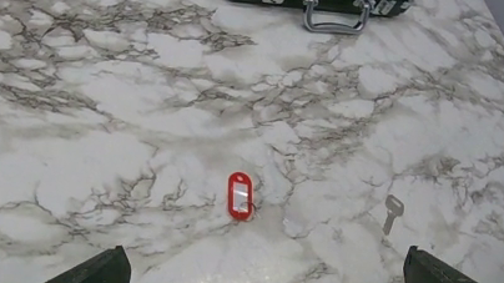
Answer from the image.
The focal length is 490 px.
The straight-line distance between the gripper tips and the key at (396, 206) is 42.2 centimetres.
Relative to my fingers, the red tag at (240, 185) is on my left.
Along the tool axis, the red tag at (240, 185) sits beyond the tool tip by 22.2 centimetres.
